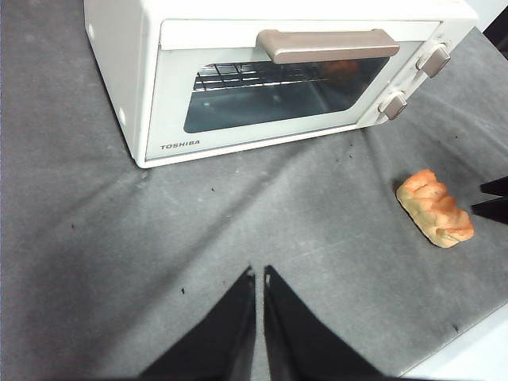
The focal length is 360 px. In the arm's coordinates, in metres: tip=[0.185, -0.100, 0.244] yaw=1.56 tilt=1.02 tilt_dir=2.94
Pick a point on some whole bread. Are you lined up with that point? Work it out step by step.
Whole bread: at (434, 207)
Spot straight below the gripper: (185, 374)
Gap right in the image ≈ 0.289 m
Gap up in the image ≈ 0.199 m
Image right, in the arm's axes = (cos(yaw), sin(yaw)) = (cos(1.56), sin(1.56)) = (0.011, 1.000)
Image up, in the arm's axes = (-sin(yaw), cos(yaw)) = (-1.000, 0.011)
Move = gap right × image right + gap up × image up = 0.289 × (0.011, 1.000) + 0.199 × (-1.000, 0.011) = (-0.196, 0.291) m
Goal = tip + move = (0.185, -0.100) + (-0.196, 0.291) = (-0.011, 0.191) m
Length of the move = √((-0.196)² + 0.291²) = 0.351 m
Lined up (within 0.02 m)? 0.351 ≥ 0.02, so no
